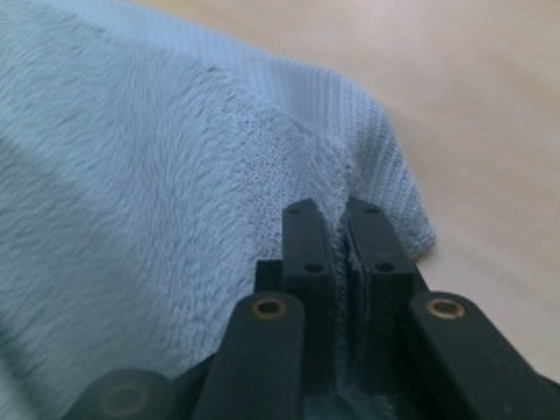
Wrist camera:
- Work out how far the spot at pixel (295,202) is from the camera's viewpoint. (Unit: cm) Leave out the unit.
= 10.7
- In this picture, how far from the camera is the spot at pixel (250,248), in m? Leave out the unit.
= 0.106
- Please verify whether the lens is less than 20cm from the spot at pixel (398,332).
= yes
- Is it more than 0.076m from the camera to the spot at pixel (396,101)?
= yes
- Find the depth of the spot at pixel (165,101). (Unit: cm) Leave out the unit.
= 15.6
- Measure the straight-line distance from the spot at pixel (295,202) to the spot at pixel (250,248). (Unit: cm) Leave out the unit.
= 1.5
